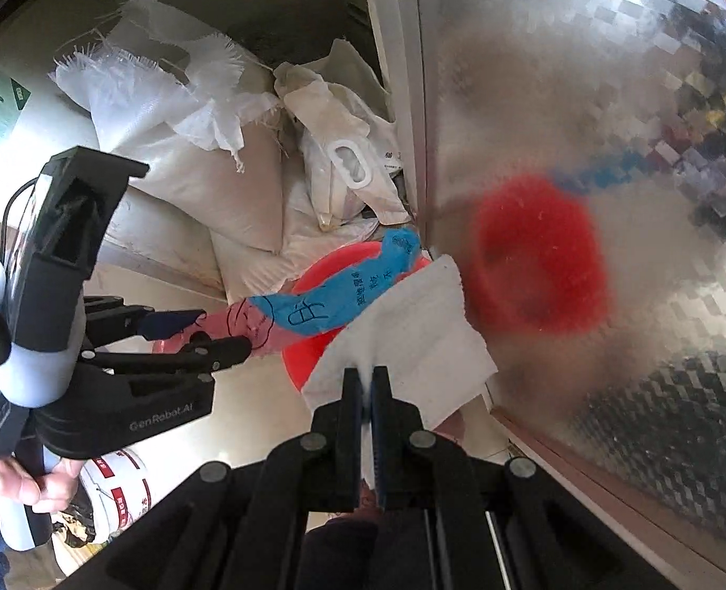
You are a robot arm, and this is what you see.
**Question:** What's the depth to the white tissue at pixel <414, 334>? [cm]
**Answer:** I'd say 14.6 cm.

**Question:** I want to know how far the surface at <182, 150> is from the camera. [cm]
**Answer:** About 27.6 cm from the camera.

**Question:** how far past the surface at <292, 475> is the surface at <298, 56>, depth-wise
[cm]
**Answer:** The surface at <298, 56> is farther by 22.7 cm.

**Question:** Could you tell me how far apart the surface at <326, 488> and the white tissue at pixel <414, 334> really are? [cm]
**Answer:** About 9.2 cm.

